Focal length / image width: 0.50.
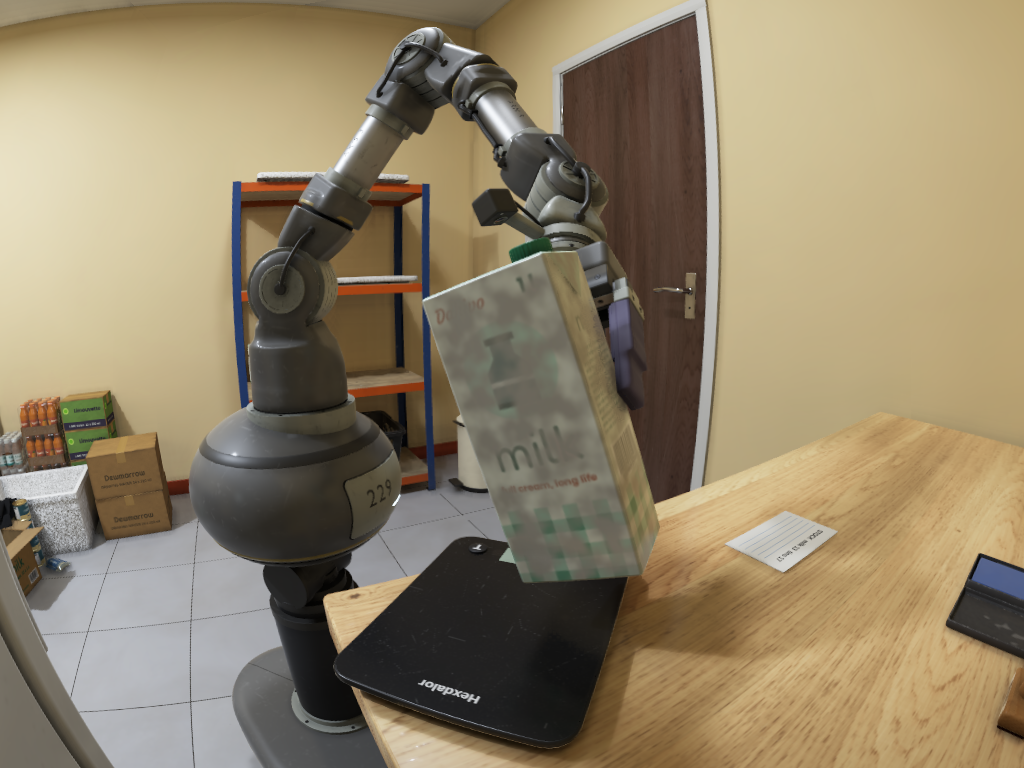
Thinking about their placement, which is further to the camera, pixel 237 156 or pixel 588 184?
pixel 237 156

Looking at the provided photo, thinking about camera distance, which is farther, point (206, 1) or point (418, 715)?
point (206, 1)

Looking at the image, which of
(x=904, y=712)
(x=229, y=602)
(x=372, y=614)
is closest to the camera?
(x=904, y=712)

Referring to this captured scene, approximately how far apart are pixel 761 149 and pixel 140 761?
231.6 centimetres

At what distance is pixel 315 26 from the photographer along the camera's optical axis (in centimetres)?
215.3

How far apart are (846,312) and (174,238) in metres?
2.754

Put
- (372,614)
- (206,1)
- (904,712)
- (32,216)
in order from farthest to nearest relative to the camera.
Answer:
1. (206,1)
2. (32,216)
3. (372,614)
4. (904,712)

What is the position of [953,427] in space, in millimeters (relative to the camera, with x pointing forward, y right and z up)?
(865, 1026, -101)

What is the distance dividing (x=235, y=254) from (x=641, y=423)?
1.765 meters

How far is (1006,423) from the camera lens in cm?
74.3

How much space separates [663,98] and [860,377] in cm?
113.1

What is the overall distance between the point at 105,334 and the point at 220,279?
26.73 inches

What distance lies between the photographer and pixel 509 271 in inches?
11.08

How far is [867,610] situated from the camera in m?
0.337

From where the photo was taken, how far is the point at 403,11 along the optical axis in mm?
2316

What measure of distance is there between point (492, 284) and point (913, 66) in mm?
1311

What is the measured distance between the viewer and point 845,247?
1.077m

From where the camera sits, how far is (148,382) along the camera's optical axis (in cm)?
211.1

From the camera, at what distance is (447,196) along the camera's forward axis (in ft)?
9.035

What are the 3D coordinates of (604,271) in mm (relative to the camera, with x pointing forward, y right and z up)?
(362, 68, 82)

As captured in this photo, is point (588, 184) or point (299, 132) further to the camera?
point (299, 132)

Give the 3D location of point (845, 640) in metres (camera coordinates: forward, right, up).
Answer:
(0.307, 0.265, -0.204)

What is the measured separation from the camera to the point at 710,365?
1514 millimetres
